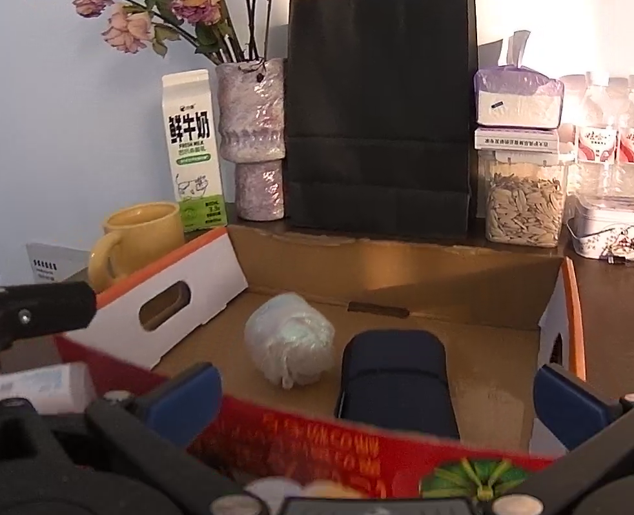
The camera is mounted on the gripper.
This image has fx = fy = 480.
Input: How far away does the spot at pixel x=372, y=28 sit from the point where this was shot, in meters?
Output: 0.559 m.
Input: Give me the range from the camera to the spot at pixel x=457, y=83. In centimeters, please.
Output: 52.4 cm.
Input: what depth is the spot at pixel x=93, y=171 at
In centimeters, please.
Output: 100.2 cm.
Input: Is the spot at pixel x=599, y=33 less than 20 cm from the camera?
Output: No.
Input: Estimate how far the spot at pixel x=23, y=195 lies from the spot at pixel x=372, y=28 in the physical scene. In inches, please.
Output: 43.0 in.
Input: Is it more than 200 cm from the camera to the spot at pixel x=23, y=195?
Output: No.
